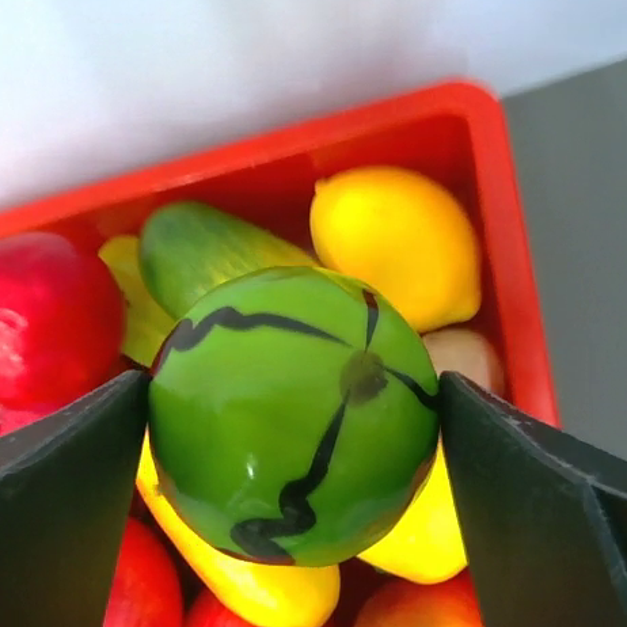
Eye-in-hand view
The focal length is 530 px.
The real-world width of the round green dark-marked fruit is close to 0.070 meters.
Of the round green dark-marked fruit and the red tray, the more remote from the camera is the red tray.
